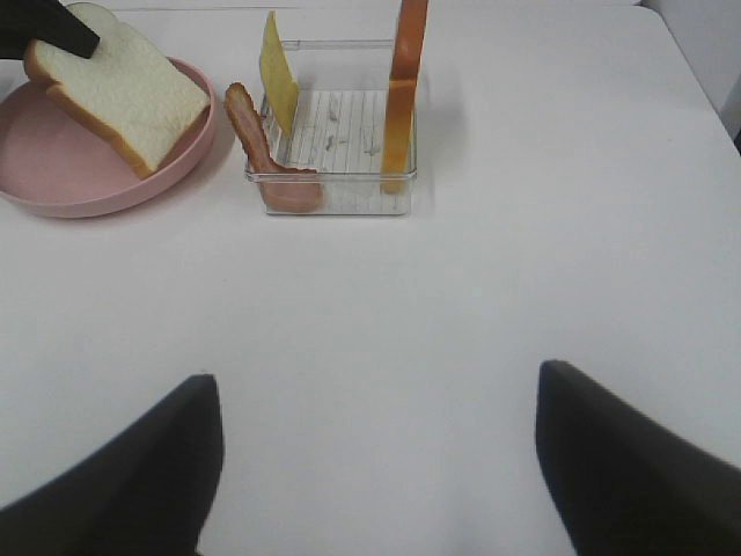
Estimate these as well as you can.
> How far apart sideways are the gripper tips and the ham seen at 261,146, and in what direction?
left: 7.6 cm
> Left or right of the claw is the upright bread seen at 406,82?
right
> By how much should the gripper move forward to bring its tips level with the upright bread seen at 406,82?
32.1 cm
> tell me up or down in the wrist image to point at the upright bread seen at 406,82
up
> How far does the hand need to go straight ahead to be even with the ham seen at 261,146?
34.0 cm
